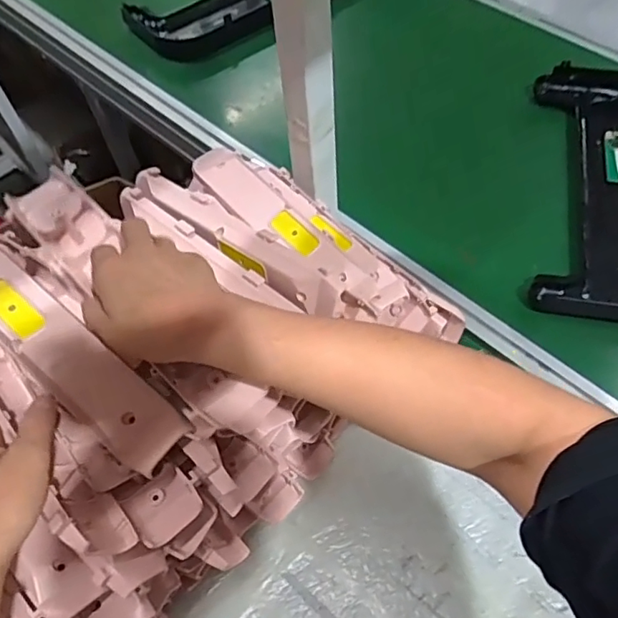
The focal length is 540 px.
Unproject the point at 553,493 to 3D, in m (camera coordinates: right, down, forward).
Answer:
(0.117, 0.088, 0.245)

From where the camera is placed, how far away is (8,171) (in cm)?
207.3

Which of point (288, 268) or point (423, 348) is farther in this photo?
point (288, 268)

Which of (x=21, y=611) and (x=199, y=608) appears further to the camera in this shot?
(x=199, y=608)

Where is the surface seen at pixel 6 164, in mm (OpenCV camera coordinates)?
(-1076, -500, 2076)

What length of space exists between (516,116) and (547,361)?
545 millimetres

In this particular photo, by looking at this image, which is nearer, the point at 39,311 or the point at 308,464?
the point at 39,311

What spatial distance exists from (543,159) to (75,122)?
193.8 centimetres

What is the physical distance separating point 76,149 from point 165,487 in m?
1.75

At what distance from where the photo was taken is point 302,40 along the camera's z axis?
1.735ft

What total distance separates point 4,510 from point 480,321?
575mm

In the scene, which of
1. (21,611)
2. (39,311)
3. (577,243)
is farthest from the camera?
(577,243)

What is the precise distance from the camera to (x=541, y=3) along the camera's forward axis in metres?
1.39

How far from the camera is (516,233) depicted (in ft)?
2.90

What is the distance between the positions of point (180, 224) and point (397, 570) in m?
0.41

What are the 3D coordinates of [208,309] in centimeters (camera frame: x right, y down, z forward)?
(-5.8, 0.2, 32.1)

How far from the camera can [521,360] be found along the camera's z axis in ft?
2.20

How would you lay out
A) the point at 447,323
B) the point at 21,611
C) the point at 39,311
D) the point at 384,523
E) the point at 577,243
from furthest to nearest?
1. the point at 577,243
2. the point at 447,323
3. the point at 384,523
4. the point at 39,311
5. the point at 21,611

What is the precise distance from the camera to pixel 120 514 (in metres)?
0.37

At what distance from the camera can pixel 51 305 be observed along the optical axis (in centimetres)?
42.4

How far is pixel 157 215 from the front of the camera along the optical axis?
1.816 feet

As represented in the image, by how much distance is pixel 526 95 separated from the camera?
984 millimetres

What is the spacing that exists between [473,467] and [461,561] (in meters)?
0.29
